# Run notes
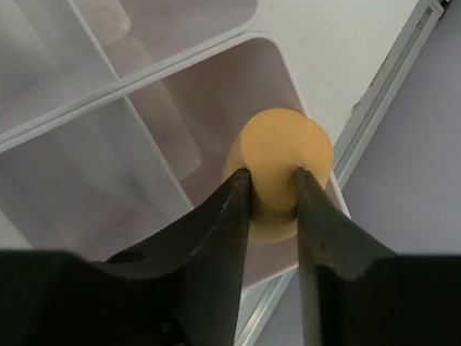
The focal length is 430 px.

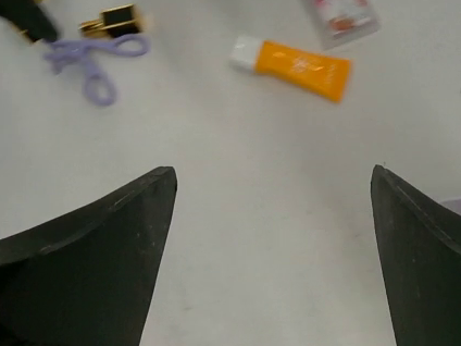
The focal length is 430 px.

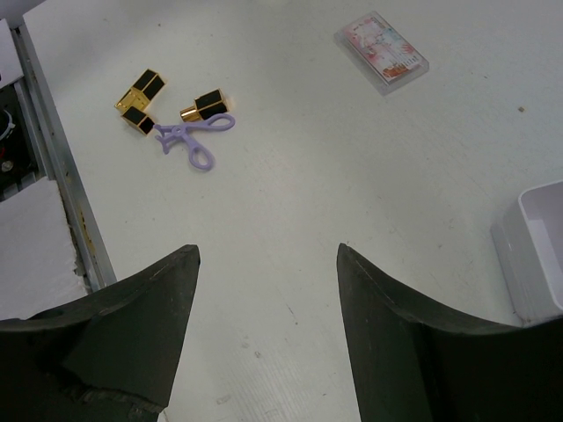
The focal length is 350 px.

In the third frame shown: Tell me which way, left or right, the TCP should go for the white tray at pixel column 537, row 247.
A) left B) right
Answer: B
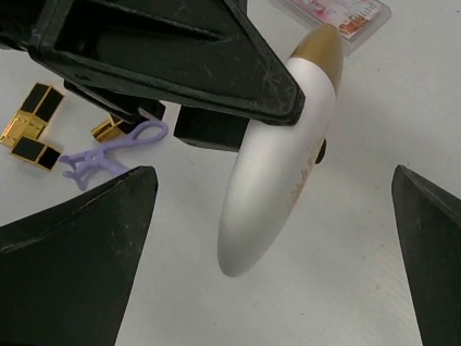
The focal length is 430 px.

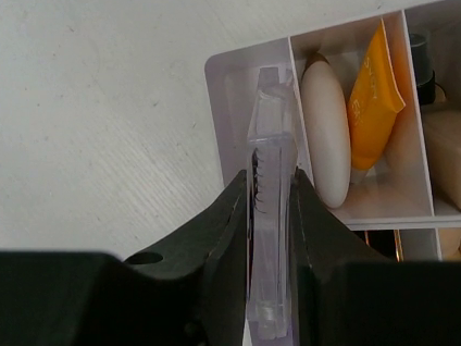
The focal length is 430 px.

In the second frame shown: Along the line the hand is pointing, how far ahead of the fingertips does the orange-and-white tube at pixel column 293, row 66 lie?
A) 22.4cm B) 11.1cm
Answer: A
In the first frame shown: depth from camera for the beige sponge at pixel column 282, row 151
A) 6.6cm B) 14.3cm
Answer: B
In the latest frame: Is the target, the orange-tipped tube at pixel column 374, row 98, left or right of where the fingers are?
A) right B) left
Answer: A
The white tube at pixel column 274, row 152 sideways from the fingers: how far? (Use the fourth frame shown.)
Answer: 0.1cm right
